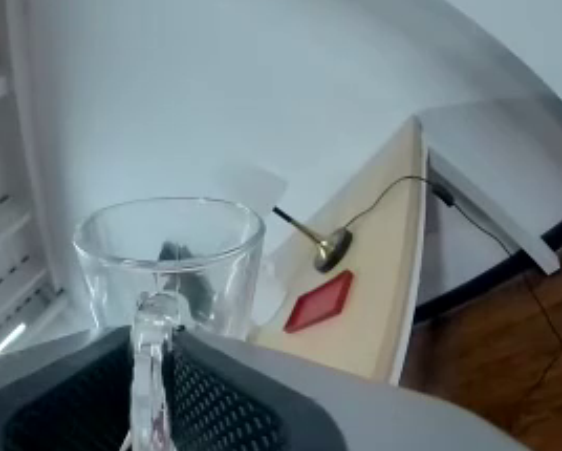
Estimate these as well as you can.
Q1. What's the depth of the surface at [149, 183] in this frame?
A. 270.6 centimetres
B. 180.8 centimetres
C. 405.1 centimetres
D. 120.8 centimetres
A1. B. 180.8 centimetres

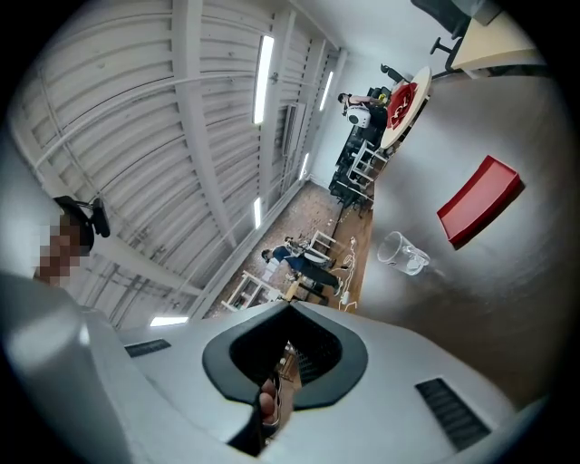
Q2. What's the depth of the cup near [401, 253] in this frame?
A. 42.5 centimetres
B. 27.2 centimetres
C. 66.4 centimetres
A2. B. 27.2 centimetres

